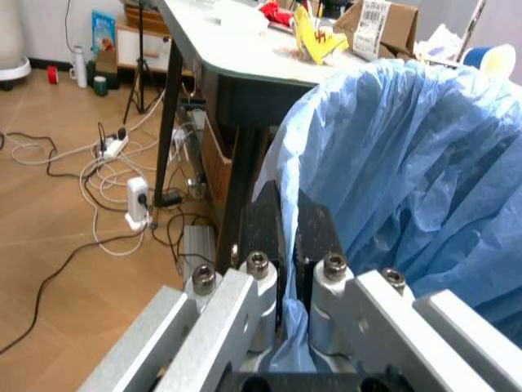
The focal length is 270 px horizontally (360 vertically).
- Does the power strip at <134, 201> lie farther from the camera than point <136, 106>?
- No
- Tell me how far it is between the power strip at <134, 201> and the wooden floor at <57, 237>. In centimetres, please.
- 31.0 cm
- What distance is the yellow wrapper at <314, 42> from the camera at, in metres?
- 0.353 m
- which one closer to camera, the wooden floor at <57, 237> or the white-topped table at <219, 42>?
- The white-topped table
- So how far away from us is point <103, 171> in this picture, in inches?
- 54.3 in
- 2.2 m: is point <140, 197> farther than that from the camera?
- No
